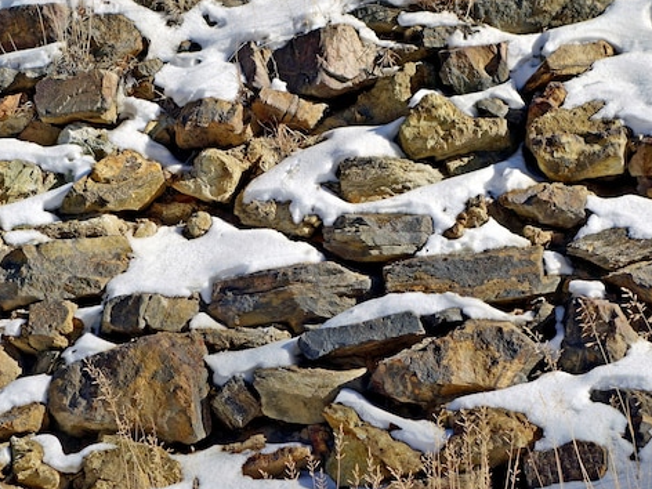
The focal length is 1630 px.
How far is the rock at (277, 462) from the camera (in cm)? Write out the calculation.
Opposite edges: (241, 467), (311, 458)
True size ≈ 33.7 cm
Size in the image = √((311 − 241)² + (467 − 458)²) = 71 px
Depth = focal length × true size / size in the image = 1630 × 33.7 / 71 = 773.7 cm
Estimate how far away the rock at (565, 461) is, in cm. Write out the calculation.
Opposite edges: (522, 469), (608, 458)
True size ≈ 37.6 cm
Size in the image = √((608 − 522)² + (469 − 458)²) = 87 px
Depth = focal length × true size / size in the image = 1630 × 37.6 / 87 = 704.5 cm
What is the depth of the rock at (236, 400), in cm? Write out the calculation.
Opposite edges: (221, 386), (248, 425)
True size ≈ 23.9 cm
Size in the image = √((248 − 221)² + (425 − 386)²) = 47 px
Depth = focal length × true size / size in the image = 1630 × 23.9 / 47 = 828.9 cm
